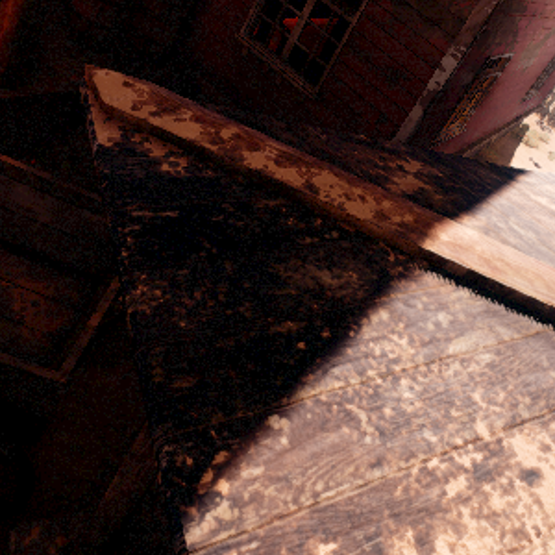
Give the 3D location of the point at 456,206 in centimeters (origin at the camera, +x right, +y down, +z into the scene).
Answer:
(74, -29, 237)

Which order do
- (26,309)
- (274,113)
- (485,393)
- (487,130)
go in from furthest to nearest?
(487,130)
(274,113)
(26,309)
(485,393)

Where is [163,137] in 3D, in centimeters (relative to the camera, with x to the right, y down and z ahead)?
(-37, -47, 202)

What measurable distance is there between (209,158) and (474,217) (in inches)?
42.8

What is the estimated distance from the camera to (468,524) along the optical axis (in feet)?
4.49

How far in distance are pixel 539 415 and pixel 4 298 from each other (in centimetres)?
424

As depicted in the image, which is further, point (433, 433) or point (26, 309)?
point (26, 309)

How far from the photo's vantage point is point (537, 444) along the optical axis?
60.1 inches

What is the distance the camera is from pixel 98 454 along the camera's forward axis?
17.9ft

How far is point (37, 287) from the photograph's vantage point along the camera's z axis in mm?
5055

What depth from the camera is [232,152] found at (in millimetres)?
1986

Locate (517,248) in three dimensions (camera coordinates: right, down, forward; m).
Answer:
(0.92, -0.11, 2.18)

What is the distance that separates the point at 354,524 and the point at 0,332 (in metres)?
3.94

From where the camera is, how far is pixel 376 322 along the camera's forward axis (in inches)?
66.5

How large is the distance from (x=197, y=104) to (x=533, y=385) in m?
1.49

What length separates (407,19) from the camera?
6395mm

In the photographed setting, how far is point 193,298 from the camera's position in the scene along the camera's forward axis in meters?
1.63

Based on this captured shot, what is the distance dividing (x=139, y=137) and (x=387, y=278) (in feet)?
3.07

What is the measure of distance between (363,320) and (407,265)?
11.5 inches

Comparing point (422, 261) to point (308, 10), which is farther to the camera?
point (308, 10)

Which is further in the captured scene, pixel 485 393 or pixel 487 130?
pixel 487 130

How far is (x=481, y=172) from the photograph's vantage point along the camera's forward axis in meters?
3.03

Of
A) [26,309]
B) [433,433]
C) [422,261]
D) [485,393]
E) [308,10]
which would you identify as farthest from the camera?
[308,10]
